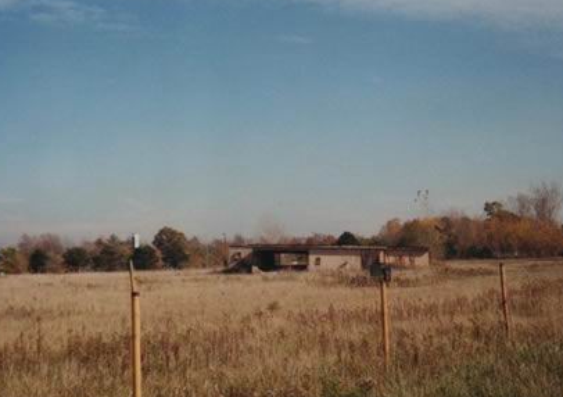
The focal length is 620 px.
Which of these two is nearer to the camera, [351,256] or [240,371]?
[240,371]

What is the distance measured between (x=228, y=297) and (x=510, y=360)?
1820 cm

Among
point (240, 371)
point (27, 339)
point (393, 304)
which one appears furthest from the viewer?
point (393, 304)

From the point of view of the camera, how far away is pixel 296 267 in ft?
210

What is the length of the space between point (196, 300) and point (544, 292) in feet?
44.1

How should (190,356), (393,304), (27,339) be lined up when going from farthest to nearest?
(393,304) > (27,339) > (190,356)

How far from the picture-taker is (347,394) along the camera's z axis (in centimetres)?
750

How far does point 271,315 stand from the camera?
18.1 m

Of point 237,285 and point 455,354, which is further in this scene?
point 237,285

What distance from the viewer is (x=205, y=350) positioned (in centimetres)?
1219

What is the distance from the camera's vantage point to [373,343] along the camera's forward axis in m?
11.9

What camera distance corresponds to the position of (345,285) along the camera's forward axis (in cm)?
3504

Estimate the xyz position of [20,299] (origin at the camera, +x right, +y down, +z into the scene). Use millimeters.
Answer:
(-11628, 4485, 27741)

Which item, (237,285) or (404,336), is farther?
(237,285)

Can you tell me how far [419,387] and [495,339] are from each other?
4.50m

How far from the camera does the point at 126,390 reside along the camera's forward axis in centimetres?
891

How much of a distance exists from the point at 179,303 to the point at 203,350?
12.0 metres

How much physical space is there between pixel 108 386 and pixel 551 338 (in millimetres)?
7852

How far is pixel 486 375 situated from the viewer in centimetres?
832

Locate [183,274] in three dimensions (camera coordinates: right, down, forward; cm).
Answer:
(-985, 765, 6263)

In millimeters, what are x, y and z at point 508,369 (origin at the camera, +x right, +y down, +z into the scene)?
(3076, 2327, 8375)

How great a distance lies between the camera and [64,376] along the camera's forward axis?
31.5 feet

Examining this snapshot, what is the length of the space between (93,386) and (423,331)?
725 cm
